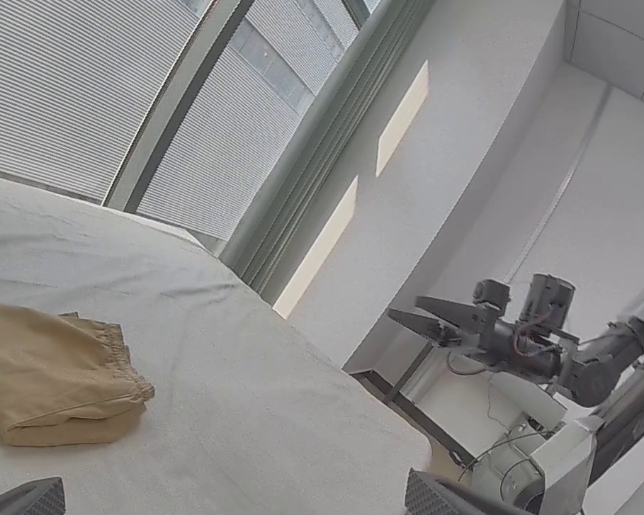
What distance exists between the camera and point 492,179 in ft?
8.228

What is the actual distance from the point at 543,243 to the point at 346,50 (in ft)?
6.058

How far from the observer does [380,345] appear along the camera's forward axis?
2552mm

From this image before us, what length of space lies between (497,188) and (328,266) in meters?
1.434

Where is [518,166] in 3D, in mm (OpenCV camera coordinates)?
(1476, -680, 2671)

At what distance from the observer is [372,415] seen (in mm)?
1064

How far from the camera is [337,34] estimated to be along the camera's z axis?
1.971 m

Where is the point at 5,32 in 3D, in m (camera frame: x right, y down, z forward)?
(-0.964, -0.785, 0.811)

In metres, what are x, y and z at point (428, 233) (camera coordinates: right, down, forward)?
(0.617, -0.142, 2.152)

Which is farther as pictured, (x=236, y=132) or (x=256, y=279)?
(x=256, y=279)

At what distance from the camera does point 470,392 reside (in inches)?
98.92

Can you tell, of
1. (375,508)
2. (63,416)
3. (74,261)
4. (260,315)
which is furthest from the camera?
(260,315)

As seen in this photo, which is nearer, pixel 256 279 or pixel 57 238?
pixel 57 238

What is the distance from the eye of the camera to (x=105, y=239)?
1.013 m

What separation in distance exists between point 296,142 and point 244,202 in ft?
1.484

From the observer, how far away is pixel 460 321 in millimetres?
386

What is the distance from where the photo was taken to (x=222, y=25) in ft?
4.515

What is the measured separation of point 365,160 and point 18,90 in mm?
1907

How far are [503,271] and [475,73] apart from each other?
4.360ft

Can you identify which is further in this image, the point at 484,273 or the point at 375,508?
the point at 484,273

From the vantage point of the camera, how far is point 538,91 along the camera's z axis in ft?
7.822

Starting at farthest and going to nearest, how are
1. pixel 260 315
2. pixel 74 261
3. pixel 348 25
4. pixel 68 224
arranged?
pixel 348 25 → pixel 260 315 → pixel 68 224 → pixel 74 261

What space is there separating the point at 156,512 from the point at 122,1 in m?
1.578
